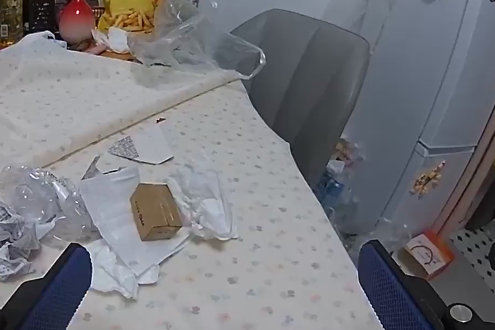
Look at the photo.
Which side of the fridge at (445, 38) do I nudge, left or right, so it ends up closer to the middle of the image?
right
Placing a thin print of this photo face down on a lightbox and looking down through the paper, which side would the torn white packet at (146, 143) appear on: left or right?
right
